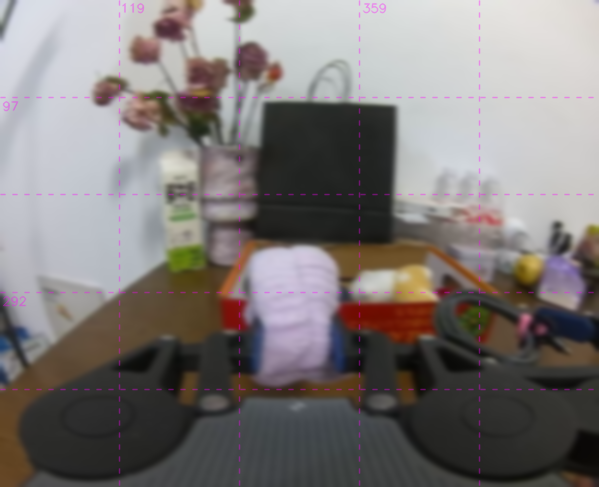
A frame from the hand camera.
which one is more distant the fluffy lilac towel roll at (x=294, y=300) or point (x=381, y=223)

Point (x=381, y=223).

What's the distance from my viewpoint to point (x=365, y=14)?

50.3 cm.

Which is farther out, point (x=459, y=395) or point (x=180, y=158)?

Point (x=180, y=158).

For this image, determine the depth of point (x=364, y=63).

54.2 cm.

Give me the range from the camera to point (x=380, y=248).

49.4 cm.

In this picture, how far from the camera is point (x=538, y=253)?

54.3 cm.

